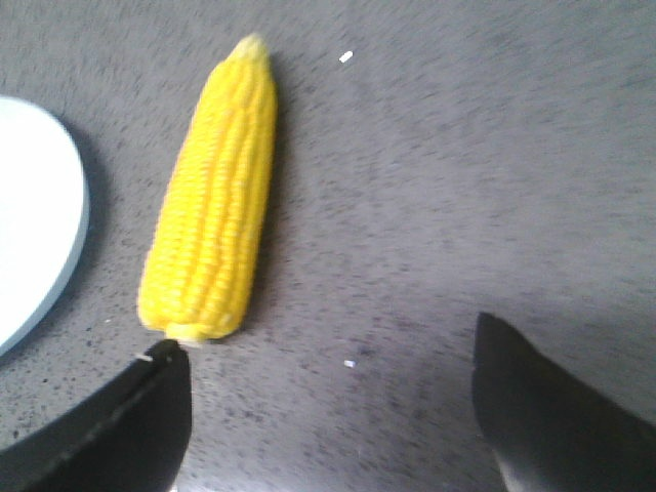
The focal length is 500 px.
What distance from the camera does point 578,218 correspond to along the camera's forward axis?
0.851 feet

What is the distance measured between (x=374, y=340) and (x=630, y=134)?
0.584 feet

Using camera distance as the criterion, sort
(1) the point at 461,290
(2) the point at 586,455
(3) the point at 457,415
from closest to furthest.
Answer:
(2) the point at 586,455
(3) the point at 457,415
(1) the point at 461,290

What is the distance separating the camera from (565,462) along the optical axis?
78mm

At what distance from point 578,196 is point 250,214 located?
170 millimetres

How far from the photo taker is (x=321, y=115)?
0.309 meters

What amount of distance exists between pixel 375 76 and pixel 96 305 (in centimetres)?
21.2

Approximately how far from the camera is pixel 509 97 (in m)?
0.295

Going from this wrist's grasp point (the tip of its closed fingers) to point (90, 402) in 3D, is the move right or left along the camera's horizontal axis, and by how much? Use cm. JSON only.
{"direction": "left", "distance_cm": 4.3}

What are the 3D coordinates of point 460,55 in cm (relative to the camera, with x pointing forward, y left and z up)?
(31.3, -8.4, 11.0)

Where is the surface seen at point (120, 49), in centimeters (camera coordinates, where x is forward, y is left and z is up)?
(35.7, 14.3, 12.9)

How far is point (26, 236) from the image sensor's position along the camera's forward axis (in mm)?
296

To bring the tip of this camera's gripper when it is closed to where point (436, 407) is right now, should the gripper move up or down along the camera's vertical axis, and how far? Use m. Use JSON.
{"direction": "down", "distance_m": 0.047}

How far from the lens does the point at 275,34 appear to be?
34.3cm

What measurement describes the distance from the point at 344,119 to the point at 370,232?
0.077 metres

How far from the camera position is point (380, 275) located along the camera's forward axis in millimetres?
262

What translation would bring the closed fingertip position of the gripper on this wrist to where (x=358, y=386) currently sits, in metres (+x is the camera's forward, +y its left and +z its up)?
(0.124, -0.013, -0.041)

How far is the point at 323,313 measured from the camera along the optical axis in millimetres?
258

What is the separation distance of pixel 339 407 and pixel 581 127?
0.199 meters

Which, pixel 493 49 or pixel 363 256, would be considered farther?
pixel 493 49

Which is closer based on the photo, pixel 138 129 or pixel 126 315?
pixel 126 315

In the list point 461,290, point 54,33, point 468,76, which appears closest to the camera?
point 461,290

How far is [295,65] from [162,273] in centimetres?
17.0

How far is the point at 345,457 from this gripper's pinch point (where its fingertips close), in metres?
0.132

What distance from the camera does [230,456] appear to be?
0.236 meters

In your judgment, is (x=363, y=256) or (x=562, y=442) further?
(x=363, y=256)

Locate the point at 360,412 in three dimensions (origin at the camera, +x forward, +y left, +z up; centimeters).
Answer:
(23.6, -1.7, -8.3)
